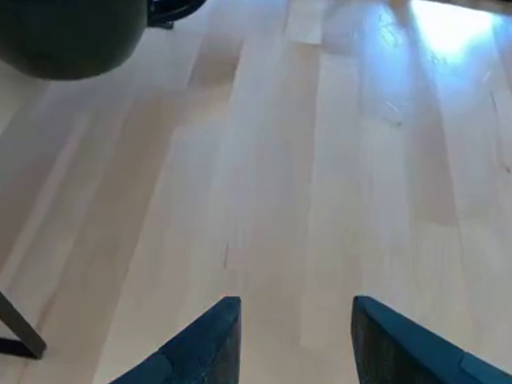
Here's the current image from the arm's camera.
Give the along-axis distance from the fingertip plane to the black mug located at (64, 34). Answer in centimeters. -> 11.7 cm.
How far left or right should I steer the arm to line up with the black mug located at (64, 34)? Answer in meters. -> Left 0.096 m.
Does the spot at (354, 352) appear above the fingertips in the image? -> No.
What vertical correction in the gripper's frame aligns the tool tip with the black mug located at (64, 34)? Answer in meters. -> Up 0.074 m.
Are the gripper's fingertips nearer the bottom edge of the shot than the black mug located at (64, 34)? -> Yes.
